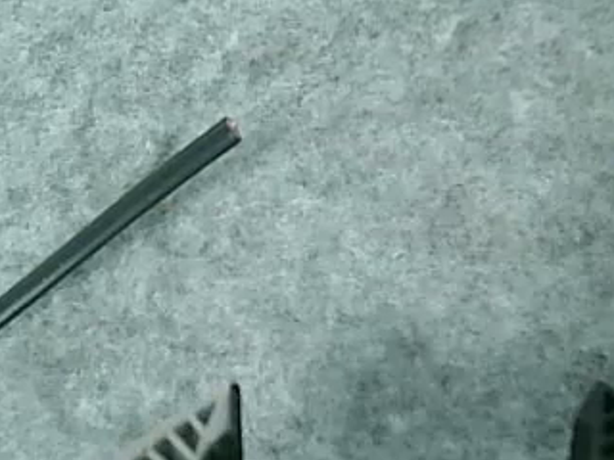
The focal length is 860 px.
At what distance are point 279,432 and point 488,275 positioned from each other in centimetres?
4.3

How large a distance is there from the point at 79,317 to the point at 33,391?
0.050 feet

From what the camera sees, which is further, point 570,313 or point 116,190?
point 116,190

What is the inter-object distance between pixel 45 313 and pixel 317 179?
0.181 ft

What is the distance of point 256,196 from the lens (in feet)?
0.503

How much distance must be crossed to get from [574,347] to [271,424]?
50 millimetres

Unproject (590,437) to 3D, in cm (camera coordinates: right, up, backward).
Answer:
(3.7, -2.7, -11.1)

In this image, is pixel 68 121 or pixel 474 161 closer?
pixel 474 161

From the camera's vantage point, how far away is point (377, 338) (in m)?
0.142

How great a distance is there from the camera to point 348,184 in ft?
0.492

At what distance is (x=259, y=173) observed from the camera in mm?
154

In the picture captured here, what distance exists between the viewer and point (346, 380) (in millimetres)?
141

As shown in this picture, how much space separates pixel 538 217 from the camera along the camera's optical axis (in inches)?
5.54

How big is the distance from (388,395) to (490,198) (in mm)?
37

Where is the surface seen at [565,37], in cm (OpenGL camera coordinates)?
(4.4, 3.3, -14.7)

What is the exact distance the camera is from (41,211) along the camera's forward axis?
0.163 m

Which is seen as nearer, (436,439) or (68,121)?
(436,439)

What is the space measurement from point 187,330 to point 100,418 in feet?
0.070

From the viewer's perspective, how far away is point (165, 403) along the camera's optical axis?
14.7cm

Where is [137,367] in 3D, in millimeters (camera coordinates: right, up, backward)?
(-30, -24, -150)

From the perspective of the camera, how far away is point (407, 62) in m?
0.153
